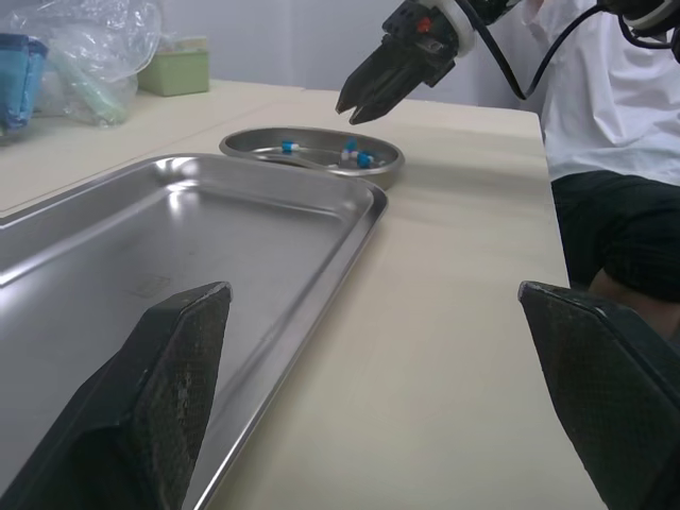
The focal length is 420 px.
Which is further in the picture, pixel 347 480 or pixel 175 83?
pixel 175 83

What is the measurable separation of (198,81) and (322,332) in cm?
59.3

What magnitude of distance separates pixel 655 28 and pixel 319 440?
0.354 metres

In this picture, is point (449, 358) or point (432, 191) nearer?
point (449, 358)

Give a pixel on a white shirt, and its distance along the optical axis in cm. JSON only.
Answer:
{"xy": [606, 86], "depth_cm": 88.9}

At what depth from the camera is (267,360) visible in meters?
0.159

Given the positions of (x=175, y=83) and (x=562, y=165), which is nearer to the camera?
(x=175, y=83)

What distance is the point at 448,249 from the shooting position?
0.288m

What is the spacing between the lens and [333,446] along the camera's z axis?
15.8 centimetres

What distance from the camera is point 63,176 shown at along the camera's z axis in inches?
14.21

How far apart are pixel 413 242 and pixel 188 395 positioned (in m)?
0.236

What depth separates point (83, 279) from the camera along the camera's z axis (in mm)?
238

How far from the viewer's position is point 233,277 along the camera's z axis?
24.6 centimetres

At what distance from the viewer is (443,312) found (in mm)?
230

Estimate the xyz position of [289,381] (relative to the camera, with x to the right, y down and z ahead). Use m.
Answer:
(-0.023, 0.056, 0.184)

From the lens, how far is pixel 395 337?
21.1 cm

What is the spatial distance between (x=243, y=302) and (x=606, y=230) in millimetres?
857

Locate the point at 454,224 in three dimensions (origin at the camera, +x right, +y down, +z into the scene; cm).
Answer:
(8.5, -2.3, 31.9)
